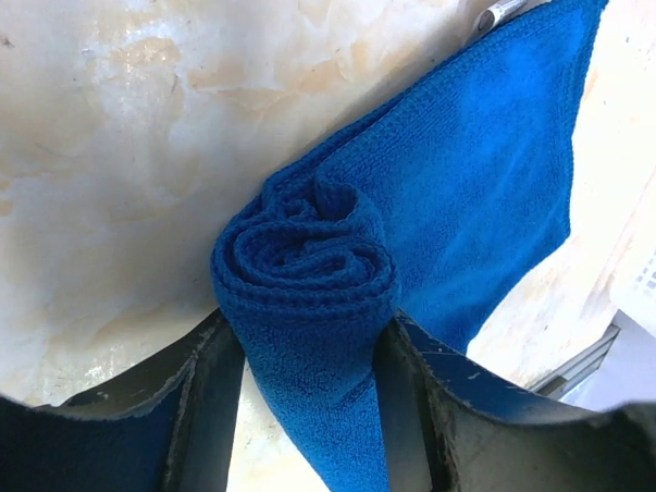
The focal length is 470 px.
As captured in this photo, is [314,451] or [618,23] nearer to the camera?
[314,451]

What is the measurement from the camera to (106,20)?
9.1 cm

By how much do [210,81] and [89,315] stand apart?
0.07 m

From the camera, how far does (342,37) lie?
5.23 inches

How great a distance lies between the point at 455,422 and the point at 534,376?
46.7cm

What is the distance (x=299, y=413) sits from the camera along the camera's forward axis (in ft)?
0.46

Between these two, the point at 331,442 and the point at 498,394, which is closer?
the point at 498,394

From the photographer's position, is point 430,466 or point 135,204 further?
point 135,204

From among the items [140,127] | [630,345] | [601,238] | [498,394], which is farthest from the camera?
[630,345]

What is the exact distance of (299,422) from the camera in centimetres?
14.3

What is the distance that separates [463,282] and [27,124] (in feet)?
0.60

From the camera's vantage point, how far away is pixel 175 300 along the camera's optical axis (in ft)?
0.44

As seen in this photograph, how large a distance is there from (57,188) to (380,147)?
0.09m

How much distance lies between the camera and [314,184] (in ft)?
0.45

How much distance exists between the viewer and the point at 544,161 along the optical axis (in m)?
0.22

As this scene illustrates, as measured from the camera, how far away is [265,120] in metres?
0.13

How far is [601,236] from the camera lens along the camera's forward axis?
41.5 cm

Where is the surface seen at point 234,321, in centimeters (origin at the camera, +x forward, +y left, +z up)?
(11.9, 2.4, -1.9)

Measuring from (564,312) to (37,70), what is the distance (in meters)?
0.46

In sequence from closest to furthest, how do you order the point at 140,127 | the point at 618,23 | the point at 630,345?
the point at 140,127 → the point at 618,23 → the point at 630,345

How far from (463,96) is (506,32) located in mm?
29

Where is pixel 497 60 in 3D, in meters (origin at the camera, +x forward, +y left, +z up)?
(0.166, -0.059, 0.065)

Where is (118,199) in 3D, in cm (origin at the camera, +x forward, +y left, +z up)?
(10.8, 5.0, 1.1)
